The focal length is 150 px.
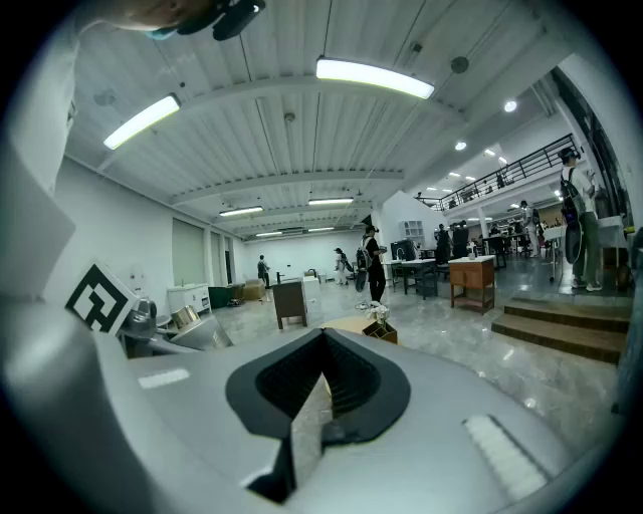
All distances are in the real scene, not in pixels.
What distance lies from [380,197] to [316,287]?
3151 millimetres

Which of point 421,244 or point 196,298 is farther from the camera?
point 421,244

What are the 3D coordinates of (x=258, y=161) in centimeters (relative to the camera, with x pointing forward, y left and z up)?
(223.5, 109.8, 160.7)

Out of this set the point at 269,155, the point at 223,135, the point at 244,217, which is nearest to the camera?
the point at 223,135

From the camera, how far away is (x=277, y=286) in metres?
2.248

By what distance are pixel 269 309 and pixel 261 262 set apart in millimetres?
1985

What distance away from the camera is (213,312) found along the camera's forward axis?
3447 mm

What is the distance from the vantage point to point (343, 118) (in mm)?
1576

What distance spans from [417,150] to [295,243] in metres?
4.385

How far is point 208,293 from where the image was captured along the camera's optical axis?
343.6 cm

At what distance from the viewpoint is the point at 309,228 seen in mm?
5166

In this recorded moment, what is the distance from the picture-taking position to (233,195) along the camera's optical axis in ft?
10.523

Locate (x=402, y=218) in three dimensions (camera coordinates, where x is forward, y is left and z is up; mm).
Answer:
(4714, -2682, 1244)

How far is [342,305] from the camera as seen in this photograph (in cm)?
312.8

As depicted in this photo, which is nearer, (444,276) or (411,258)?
(444,276)

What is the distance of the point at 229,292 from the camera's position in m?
4.177

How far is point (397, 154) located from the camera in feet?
7.654

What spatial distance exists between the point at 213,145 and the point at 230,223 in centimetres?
352.1

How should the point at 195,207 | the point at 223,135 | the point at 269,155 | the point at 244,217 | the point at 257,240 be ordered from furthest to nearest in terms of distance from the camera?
1. the point at 257,240
2. the point at 244,217
3. the point at 195,207
4. the point at 269,155
5. the point at 223,135

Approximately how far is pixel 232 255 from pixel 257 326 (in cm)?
349.2

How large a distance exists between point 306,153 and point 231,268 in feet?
15.227

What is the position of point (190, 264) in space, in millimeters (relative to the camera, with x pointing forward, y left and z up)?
(3639, 3918, -280)

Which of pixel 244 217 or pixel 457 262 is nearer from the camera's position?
pixel 457 262
